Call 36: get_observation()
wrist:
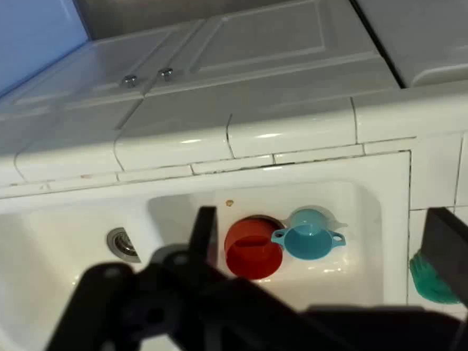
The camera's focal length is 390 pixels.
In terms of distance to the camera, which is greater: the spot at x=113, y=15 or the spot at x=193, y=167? The spot at x=113, y=15, by depth.
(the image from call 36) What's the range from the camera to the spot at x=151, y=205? About 639 millimetres.
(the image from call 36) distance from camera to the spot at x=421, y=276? 534 millimetres or so.
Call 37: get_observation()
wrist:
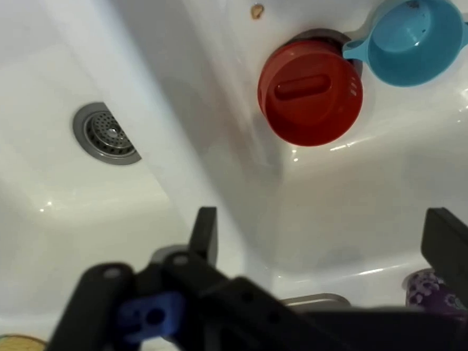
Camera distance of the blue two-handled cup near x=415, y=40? Its depth is about 443 millimetres.
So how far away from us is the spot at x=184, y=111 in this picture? Approximately 391 millimetres.
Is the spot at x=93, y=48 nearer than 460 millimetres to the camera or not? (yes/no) yes
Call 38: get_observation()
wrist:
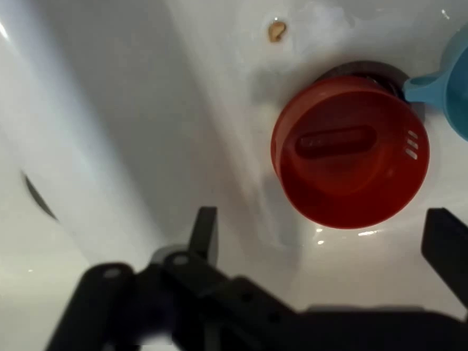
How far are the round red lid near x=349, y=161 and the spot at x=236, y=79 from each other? Roughly 128 millimetres.
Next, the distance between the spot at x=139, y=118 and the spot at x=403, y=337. roughly 199 millimetres
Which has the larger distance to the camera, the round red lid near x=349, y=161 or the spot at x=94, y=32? The farther one is the round red lid near x=349, y=161.
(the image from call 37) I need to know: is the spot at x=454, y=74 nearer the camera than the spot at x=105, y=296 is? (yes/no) no
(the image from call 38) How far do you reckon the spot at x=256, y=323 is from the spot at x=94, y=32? I get 191 millimetres.
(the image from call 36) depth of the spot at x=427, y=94 About 441 millimetres from the camera.
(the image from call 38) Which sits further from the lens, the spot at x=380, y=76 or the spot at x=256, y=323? The spot at x=380, y=76 is deeper.
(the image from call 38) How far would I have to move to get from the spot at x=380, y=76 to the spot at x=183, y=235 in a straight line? Somewhere around 207 millimetres.
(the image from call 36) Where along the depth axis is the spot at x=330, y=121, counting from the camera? Somewhere near 456 millimetres.
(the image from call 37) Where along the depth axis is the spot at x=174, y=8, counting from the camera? I'd estimate 410 millimetres.
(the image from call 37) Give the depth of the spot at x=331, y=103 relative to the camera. 509 millimetres.
